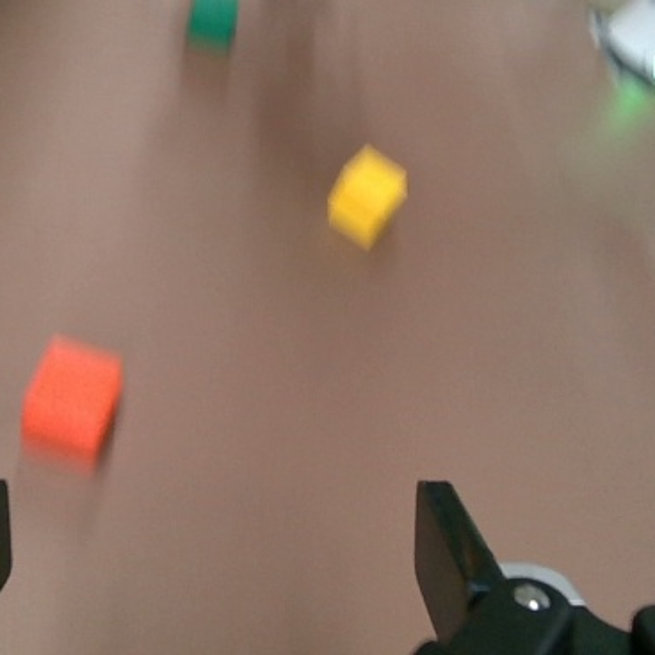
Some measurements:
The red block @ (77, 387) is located 29.3 cm from the end effector's fingertips.
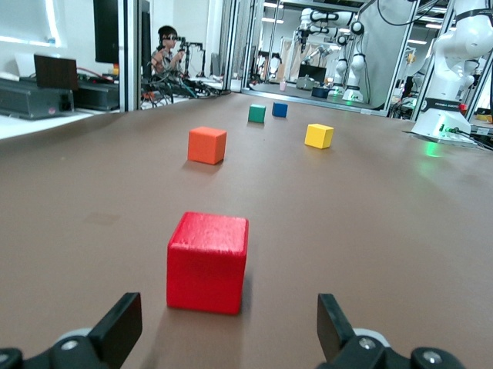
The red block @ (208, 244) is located 3.8 cm from the end effector's fingertips.
